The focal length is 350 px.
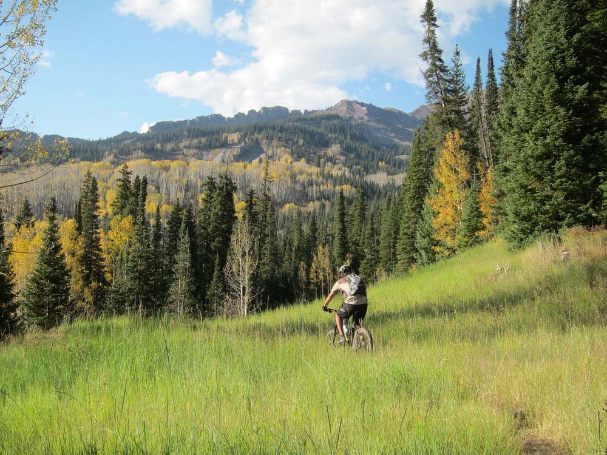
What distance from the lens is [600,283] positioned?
26.9ft

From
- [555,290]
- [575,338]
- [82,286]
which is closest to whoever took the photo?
[575,338]

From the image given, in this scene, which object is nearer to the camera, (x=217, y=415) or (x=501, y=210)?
(x=217, y=415)

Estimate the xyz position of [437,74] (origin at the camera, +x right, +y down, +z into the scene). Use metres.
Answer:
(10.84, -12.30, 28.30)

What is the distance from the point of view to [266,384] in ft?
12.8

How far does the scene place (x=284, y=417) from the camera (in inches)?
115

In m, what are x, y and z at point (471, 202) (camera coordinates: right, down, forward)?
(11.04, -1.61, 23.02)

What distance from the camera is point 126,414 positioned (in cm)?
312

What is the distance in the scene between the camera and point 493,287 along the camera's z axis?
36.7 feet

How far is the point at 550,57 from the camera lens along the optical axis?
13.5m

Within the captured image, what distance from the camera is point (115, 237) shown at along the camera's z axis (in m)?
47.3

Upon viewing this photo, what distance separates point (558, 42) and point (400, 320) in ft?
42.0

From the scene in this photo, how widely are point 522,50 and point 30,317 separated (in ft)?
118

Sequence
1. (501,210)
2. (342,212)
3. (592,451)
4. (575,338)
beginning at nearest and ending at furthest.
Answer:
(592,451)
(575,338)
(501,210)
(342,212)

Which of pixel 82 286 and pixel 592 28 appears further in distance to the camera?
pixel 82 286

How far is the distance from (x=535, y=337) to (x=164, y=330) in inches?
249

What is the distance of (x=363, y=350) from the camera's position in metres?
5.80

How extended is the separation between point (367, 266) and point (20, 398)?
6101cm

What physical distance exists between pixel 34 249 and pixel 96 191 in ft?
62.5

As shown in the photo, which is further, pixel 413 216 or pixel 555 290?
pixel 413 216

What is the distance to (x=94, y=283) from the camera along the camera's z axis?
4256 cm

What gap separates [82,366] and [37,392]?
0.83 metres

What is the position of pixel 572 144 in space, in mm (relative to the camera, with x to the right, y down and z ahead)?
(9755, -3009, 12750)
